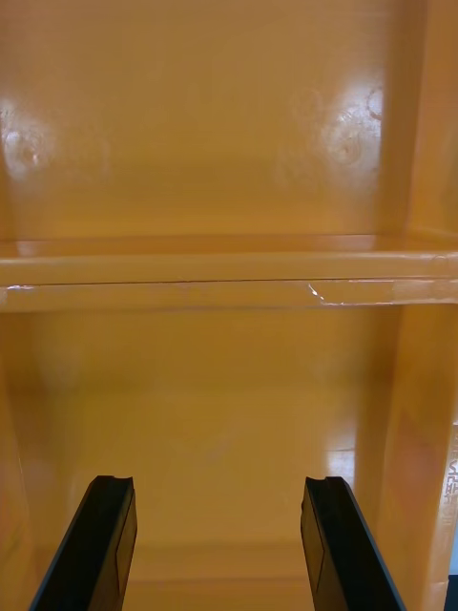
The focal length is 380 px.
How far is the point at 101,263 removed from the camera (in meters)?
0.20

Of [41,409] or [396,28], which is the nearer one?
[396,28]

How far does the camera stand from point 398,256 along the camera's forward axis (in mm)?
204

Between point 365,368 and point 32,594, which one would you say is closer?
point 365,368

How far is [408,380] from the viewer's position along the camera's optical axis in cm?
27.7

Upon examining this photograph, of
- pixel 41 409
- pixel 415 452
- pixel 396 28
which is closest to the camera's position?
pixel 396 28

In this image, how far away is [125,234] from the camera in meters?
0.26

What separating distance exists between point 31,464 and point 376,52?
0.39 meters

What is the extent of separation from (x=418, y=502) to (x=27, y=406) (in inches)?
11.81

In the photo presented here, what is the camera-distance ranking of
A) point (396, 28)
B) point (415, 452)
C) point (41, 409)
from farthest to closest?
1. point (41, 409)
2. point (415, 452)
3. point (396, 28)

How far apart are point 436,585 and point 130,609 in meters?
0.24

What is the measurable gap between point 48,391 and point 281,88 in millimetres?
273

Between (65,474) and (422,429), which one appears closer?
(422,429)

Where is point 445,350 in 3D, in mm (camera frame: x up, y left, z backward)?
(-29, -142, -237)

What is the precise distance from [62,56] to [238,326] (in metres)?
0.21

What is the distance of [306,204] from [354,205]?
0.03 metres

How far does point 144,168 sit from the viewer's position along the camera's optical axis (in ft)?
0.82

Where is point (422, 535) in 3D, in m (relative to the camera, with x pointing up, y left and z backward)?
(-0.163, -0.143, -0.264)

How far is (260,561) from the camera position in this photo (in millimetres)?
334

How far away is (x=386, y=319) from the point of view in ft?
0.92

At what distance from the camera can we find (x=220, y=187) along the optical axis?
255mm

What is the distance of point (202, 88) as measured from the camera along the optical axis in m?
0.24

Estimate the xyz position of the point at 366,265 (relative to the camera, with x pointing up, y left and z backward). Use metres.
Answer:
(0.021, -0.080, -0.205)
